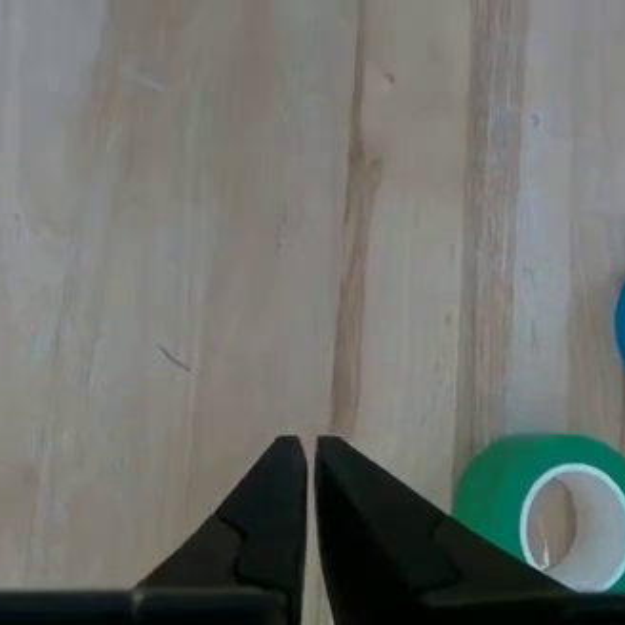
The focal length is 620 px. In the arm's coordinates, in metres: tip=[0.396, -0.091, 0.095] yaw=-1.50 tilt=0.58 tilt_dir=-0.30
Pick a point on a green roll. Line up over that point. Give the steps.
Green roll: pixel (559, 515)
Spot straight below the gripper: (211, 462)
Error right in the picture ≈ 0.130 m
Error up in the picture ≈ -0.019 m
Picture right, in the arm's axes = (cos(yaw), sin(yaw)) = (cos(-1.50), sin(-1.50)) = (0.071, -0.997)
Picture up, in the arm's axes = (-sin(yaw), cos(yaw)) = (0.997, 0.071)
Move = error right × picture right + error up × picture up = 0.130 × (0.071, -0.997) + (-0.019) × (0.997, 0.071) = (-0.010, -0.131) m
Target = tip + move = (0.396, -0.091) + (-0.010, -0.131) = (0.386, -0.222) m
Distance to move = √((-0.010)² + (-0.131)²) = 0.131 m
Lined up to begin with (within 0.02 m)? 0.131 ≥ 0.02, so no
